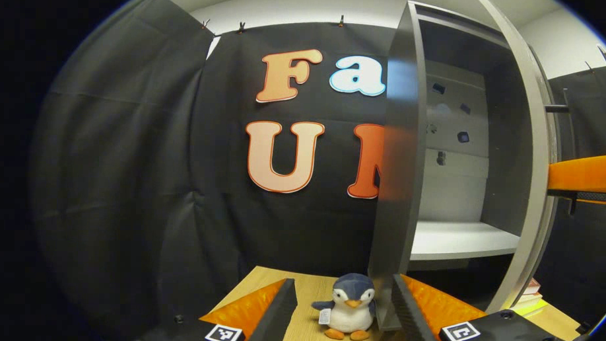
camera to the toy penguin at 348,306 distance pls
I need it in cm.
Depth: 40.4 cm.
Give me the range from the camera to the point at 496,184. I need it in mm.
It's 458 mm away.
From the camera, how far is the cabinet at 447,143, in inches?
I'd say 21.9 in.
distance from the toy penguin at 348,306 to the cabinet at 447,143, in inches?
The distance is about 24.2 in.
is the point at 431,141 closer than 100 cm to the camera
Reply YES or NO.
YES
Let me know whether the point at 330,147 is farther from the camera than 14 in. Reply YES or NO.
YES
